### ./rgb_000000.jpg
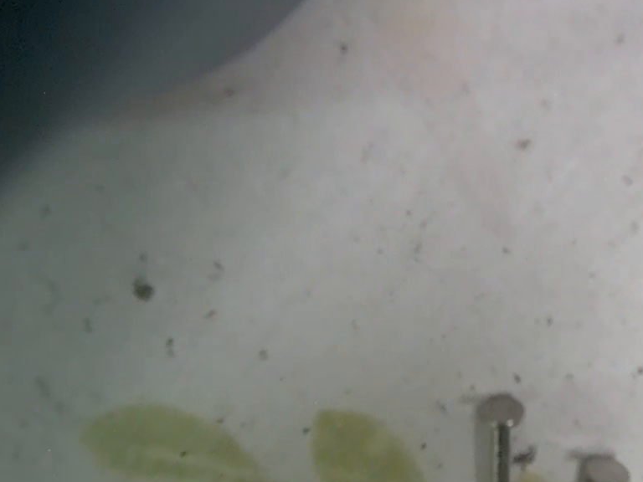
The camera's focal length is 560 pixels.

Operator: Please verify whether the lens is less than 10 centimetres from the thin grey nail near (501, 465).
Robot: yes
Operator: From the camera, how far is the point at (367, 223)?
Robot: It's about 8 centimetres away.
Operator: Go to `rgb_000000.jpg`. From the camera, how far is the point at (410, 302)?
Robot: About 8 centimetres from the camera.
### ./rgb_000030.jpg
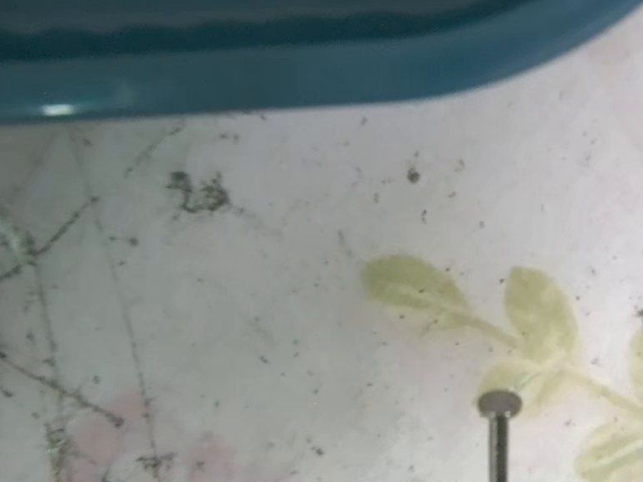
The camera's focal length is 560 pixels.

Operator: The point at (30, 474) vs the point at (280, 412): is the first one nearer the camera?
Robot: no
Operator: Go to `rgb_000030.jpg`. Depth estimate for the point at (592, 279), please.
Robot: Roughly 12 centimetres.
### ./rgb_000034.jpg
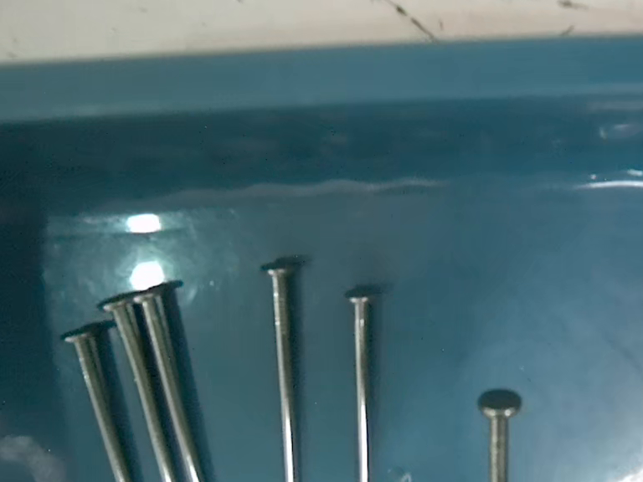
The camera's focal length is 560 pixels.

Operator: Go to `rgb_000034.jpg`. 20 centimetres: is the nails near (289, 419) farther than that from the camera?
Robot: no
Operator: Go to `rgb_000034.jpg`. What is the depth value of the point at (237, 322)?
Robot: It's roughly 14 centimetres from the lens.
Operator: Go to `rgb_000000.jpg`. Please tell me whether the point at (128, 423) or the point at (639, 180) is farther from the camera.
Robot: That would be the point at (128, 423).
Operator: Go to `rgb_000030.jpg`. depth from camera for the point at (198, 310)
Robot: Close to 15 centimetres.
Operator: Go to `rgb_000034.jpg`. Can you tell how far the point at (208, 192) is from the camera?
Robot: It's about 13 centimetres away.
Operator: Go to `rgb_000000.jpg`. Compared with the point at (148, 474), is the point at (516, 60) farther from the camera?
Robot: no
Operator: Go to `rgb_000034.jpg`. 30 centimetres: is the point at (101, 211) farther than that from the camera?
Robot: no
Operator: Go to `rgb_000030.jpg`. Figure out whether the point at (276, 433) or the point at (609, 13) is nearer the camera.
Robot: Pretty sure it's the point at (609, 13).
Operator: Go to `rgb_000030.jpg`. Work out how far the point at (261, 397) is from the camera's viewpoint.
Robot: Close to 15 centimetres.
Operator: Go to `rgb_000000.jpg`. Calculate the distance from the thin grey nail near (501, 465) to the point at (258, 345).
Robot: I'd say 4 centimetres.
